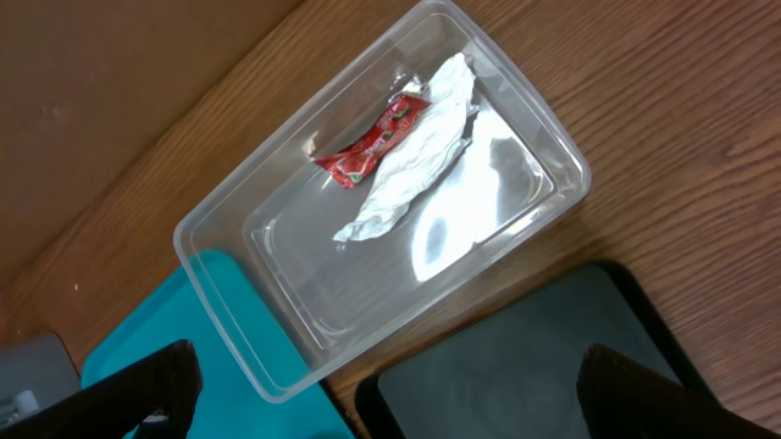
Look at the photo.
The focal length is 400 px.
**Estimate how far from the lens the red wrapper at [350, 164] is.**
39.1 cm

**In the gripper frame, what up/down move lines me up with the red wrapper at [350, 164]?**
Down 4.3 cm

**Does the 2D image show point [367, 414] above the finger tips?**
No

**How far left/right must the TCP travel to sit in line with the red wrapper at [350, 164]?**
Left 3.8 cm

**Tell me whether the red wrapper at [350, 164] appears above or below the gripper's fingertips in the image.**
Above

